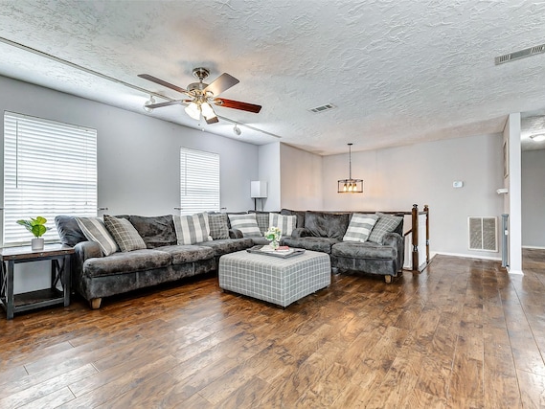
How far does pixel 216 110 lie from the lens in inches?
167

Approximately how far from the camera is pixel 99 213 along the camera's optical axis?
388 centimetres

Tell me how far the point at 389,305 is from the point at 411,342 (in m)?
0.87

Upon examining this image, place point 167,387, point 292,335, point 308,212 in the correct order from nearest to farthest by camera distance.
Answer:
point 167,387
point 292,335
point 308,212

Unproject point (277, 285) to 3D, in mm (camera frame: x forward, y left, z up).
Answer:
(2863, -48, -859)

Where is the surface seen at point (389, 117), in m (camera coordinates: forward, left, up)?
(4.55, -1.94, 1.45)

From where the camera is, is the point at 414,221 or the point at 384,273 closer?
the point at 384,273

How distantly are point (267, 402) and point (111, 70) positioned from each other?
3.38m

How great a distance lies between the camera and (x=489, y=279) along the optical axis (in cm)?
403

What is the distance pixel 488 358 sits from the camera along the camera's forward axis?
1934 millimetres

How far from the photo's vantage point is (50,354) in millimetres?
1964

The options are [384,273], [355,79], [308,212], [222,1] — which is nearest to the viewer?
[222,1]

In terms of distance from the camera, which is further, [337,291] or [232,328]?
[337,291]

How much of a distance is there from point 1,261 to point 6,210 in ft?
1.97

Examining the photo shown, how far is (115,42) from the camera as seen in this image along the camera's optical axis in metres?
2.40

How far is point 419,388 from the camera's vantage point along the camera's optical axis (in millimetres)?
1616

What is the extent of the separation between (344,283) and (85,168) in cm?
399

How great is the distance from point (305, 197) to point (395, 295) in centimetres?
416

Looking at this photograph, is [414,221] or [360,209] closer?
[414,221]

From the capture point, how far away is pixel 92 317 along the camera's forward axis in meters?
2.65

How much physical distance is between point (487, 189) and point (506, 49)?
13.1ft

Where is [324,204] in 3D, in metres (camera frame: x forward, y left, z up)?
(8.00, -1.51, 0.00)

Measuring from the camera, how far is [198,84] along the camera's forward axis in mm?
2772
